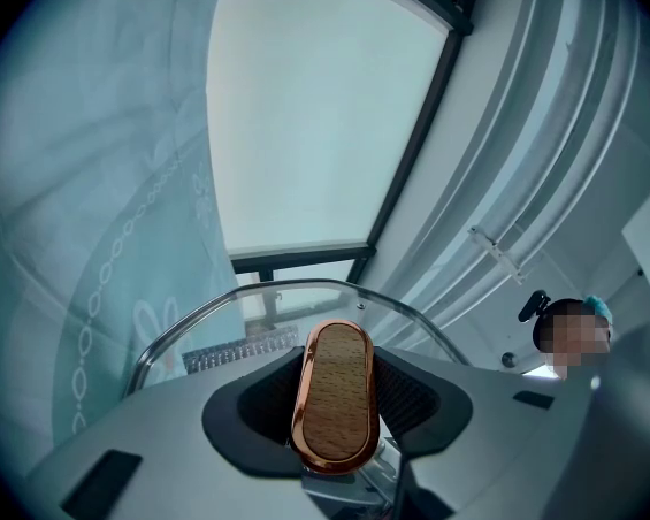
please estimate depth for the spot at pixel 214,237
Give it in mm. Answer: 479 mm
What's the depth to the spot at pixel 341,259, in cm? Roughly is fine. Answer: 141 cm
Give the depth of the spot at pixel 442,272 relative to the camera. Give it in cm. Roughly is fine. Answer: 110 cm
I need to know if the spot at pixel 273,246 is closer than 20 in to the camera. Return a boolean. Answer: False
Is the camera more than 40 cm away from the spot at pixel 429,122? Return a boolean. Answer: True
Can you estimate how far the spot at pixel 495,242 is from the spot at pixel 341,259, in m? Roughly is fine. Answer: 1.09 m
